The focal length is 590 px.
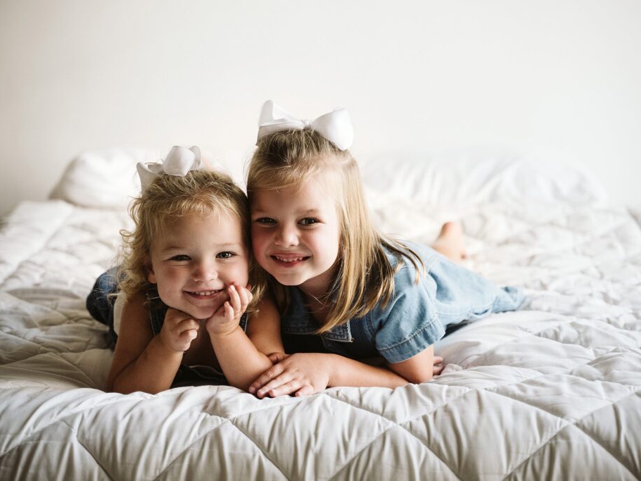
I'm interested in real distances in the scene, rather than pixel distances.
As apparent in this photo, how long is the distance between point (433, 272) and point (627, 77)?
1.90 metres

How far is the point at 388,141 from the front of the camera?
8.89 feet

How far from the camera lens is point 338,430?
31.3 inches

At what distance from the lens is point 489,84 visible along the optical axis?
2.63 metres

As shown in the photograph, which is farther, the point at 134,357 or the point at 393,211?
the point at 393,211

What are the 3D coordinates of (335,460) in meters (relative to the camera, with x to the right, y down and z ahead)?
(0.02, 0.28, 0.76)

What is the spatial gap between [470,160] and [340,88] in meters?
0.70

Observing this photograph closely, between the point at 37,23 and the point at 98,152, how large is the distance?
0.74 metres

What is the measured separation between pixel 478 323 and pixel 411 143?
5.18 feet

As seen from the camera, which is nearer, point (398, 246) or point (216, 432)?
point (216, 432)

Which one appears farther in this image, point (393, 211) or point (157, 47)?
point (157, 47)

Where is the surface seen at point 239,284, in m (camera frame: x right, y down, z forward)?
(-0.13, 0.07, 0.98)

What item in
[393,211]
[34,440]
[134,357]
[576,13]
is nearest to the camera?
[34,440]

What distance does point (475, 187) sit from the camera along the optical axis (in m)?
2.18

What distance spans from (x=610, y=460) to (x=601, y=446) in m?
0.02

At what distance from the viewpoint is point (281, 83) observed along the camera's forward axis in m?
2.63

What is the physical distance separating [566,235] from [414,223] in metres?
0.45

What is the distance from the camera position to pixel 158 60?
2.62 meters

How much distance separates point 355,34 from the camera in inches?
101

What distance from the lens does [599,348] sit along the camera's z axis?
3.43 feet

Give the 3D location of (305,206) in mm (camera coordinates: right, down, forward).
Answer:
(-25, -55, 961)

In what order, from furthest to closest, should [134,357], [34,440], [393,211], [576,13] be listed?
[576,13], [393,211], [134,357], [34,440]

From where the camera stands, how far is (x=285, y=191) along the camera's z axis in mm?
960
